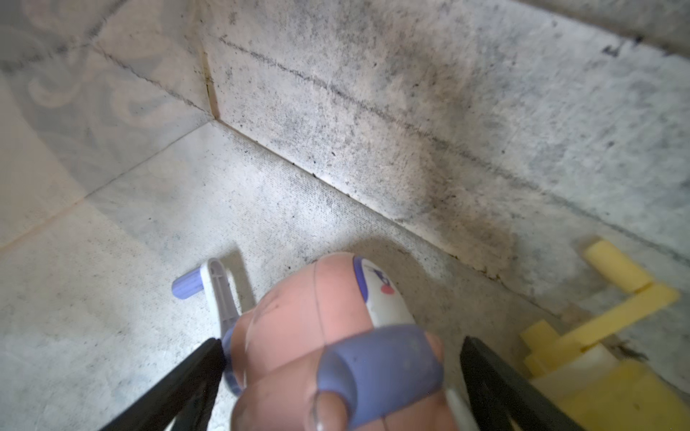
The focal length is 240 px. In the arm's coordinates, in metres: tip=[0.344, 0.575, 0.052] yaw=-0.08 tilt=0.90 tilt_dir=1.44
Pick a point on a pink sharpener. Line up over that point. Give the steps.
Pink sharpener: pixel (299, 309)
Spot straight below the gripper: (344, 351)
Error right in the picture ≈ -0.016 m
Error up in the picture ≈ 0.013 m
Picture right, in the arm's axes = (cos(yaw), sin(yaw)) = (cos(-0.08), sin(-0.08)) = (0.997, -0.080)
Picture up, in the arm's axes = (-sin(yaw), cos(yaw)) = (0.080, 0.997)
Move = error right * picture right + error up * picture up = -0.016 * (0.997, -0.080) + 0.013 * (0.080, 0.997) = (-0.015, 0.014) m
Target = tip + move = (0.344, 0.575) + (-0.015, 0.014) = (0.329, 0.589) m
Length of the move = sqrt((-0.015)^2 + 0.014^2) = 0.021 m
Lined up already (within 0.02 m)? 0.021 >= 0.02, so no
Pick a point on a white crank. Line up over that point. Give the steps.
White crank: pixel (220, 288)
Spot straight below the gripper: (344, 351)
Error right in the picture ≈ -0.059 m
Error up in the picture ≈ 0.024 m
Picture right, in the arm's axes = (cos(yaw), sin(yaw)) = (cos(-0.08), sin(-0.08)) = (0.997, -0.080)
Picture up, in the arm's axes = (-sin(yaw), cos(yaw)) = (0.080, 0.997)
Move = error right * picture right + error up * picture up = -0.059 * (0.997, -0.080) + 0.024 * (0.080, 0.997) = (-0.057, 0.029) m
Target = tip + move = (0.344, 0.575) + (-0.057, 0.029) = (0.287, 0.604) m
Length of the move = sqrt((-0.057)^2 + 0.029^2) = 0.064 m
Lined up already (within 0.02 m)? 0.064 >= 0.02, so no
